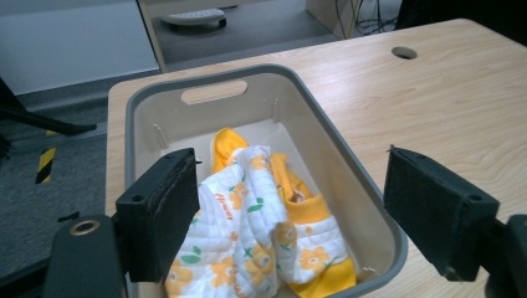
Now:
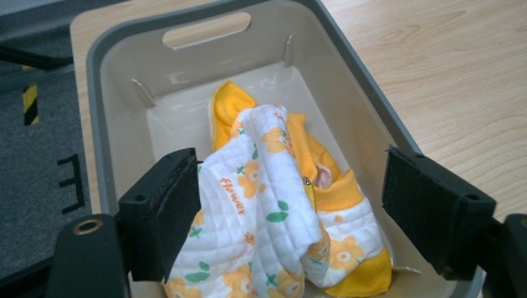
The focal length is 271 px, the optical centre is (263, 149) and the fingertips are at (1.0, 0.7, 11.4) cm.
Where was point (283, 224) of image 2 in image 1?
[259, 211]
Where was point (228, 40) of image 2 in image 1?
[229, 100]
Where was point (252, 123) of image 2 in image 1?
[243, 155]
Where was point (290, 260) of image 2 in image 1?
[262, 234]
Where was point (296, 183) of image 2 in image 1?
[271, 187]
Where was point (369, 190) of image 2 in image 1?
[337, 213]
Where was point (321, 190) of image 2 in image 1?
[293, 204]
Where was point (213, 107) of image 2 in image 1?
[214, 144]
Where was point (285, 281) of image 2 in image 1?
[258, 253]
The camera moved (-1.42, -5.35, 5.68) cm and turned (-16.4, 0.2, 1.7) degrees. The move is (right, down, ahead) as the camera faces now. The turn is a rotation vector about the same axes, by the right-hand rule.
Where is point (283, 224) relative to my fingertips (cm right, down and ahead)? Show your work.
Same point in image 1: (259, 211)
Lens distortion: small
With the camera's turn undone = (259, 211) rotated by (16.4, -0.2, -1.7) degrees = (259, 132)
Parallax in y = 132 - 224 = -92 px
Pixels from centre = 132 - 149 = -17 px
Depth = (focal length * move down - pixels from centre * move ahead) / parallax = (271 * (-5.35) - (-17) * 5.68) / (-92) = (-1449.85 - (-96.56)) / (-92) = -1353.29 / (-92) = 14.7 cm
Right of the camera = (x - centre x) * depth / focal length = (283 - 263) * 14.7 / 271 = 1.1 cm
Down from the camera = (y - centre y) * depth / focal length = (224 - 149) * 14.7 / 271 = 4.1 cm
Offset = (right, down, depth) - fingertips = (1.1, 4.1, 14.7) - (1.0, 0.7, 11.4) = (0.1, 3.4, 3.3) cm
Between the fingers? no
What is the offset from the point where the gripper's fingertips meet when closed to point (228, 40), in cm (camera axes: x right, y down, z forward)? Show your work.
Same point in image 1: (229, 100)
Lens distortion: small
With the camera's turn undone = (229, 100) rotated by (16.4, -0.2, -1.7) degrees = (222, 14)
Parallax in y = 14 - 40 = -26 px
Pixels from centre = 14 - 149 = -135 px
Depth = (focal length * move down - pixels from centre * move ahead) / parallax = (271 * (-5.35) - (-135) * 5.68) / (-26) = (-1449.85 - (-766.8)) / (-26) = -683.05 / (-26) = 26.3 cm
Right of the camera = (x - centre x) * depth / focal length = (228 - 263) * 26.3 / 271 = -3.4 cm
Down from the camera = (y - centre y) * depth / focal length = (40 - 149) * 26.3 / 271 = -10.6 cm
Offset = (right, down, depth) - fingertips = (-3.4, -10.6, 26.3) - (1.0, 0.7, 11.4) = (-4.4, -11.3, 14.9) cm
Between the fingers? no
